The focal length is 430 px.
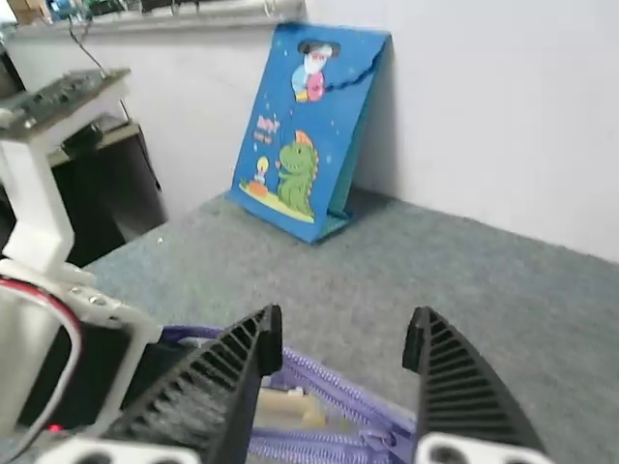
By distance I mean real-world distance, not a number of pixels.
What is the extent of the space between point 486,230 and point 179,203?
89.3 centimetres

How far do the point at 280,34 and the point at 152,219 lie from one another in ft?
3.165

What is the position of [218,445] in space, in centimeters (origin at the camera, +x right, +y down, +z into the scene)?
(-1.8, 3.7, 7.7)

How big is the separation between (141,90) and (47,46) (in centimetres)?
62.4

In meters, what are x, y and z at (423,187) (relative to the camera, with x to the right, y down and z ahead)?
(0.131, -0.058, 0.554)

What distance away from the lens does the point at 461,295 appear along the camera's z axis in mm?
432

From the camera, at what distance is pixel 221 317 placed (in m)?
0.461

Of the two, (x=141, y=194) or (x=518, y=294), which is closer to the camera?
(x=518, y=294)

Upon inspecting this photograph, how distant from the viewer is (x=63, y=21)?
121.1 cm

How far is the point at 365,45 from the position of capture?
0.496 m

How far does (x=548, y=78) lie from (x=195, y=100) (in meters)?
0.673

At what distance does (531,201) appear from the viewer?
0.461 meters

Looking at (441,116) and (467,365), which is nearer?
(467,365)

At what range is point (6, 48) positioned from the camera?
1.791 meters

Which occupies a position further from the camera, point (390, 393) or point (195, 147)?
point (195, 147)

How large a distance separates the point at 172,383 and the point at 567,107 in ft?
1.377

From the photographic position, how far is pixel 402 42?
18.90 inches

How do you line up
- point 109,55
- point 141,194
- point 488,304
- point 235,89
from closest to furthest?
point 488,304 → point 235,89 → point 109,55 → point 141,194

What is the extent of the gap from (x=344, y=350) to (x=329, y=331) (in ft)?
0.095

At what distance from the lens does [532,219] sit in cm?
47.2

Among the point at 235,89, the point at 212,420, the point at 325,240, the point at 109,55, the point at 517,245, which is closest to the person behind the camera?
the point at 212,420

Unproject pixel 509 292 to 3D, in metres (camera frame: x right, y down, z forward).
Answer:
(0.184, 0.058, 0.426)

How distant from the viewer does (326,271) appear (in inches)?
19.54
